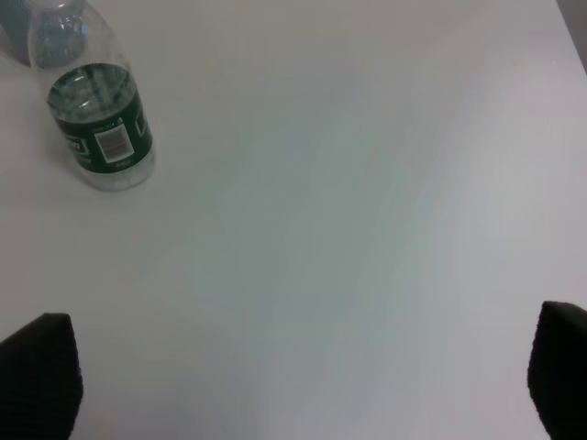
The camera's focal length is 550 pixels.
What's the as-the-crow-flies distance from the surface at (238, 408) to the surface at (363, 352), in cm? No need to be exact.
8 cm

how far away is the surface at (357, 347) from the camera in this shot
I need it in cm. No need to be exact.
34 cm

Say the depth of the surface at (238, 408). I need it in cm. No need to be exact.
31 cm

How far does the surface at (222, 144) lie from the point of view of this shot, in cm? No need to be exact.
43 cm

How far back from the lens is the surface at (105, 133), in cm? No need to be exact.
35 cm

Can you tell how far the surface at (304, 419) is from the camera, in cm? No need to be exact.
31 cm

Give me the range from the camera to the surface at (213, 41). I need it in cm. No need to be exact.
51 cm

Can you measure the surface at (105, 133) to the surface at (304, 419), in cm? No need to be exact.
21 cm

